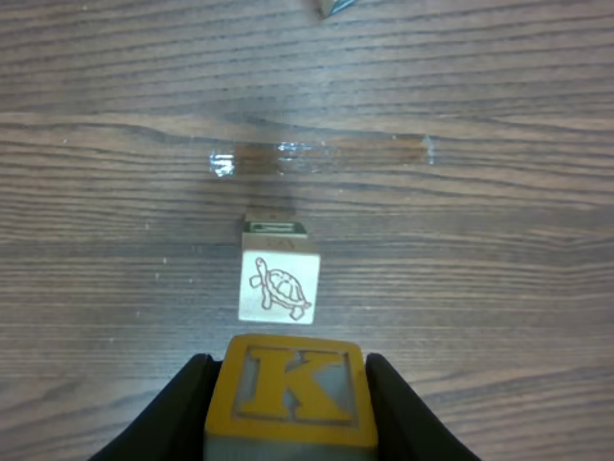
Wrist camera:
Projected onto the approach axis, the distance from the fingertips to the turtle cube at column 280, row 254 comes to 6.9 cm.
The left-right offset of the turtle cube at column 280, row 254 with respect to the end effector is 0.2 cm right.
